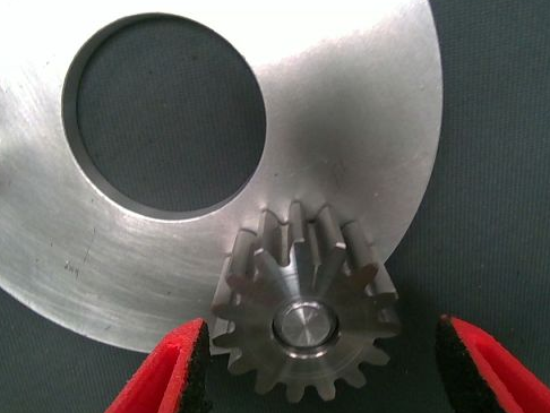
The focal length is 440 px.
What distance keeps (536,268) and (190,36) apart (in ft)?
0.37

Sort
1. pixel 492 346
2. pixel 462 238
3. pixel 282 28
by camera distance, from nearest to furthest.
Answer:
pixel 492 346, pixel 282 28, pixel 462 238

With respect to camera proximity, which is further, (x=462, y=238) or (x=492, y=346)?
(x=462, y=238)

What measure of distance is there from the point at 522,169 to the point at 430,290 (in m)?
0.04

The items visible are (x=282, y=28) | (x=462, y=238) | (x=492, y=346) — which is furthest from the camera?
(x=462, y=238)

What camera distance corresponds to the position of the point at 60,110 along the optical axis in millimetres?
106

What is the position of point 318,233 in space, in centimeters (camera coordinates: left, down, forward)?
(-1.0, 0.6, 9.5)

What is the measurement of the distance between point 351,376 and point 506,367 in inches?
1.40

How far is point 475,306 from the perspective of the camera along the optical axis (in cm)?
12.6

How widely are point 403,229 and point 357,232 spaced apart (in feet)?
0.07

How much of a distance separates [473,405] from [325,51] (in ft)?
0.26

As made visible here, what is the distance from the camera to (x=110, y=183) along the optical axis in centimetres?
11.6

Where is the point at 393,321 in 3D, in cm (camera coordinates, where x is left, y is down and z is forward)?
(-2.5, 2.5, 9.1)

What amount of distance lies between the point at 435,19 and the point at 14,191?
112 mm

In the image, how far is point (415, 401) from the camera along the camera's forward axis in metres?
0.14

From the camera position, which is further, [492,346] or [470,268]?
[470,268]

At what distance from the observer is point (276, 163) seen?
4.27 inches

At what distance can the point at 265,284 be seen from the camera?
0.09 metres

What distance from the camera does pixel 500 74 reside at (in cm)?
10.7

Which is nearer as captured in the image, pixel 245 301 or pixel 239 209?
pixel 245 301

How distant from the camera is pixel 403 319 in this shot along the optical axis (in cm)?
12.8

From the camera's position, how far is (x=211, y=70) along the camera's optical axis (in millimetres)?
107

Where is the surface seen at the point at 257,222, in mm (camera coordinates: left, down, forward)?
(4, 4, 113)
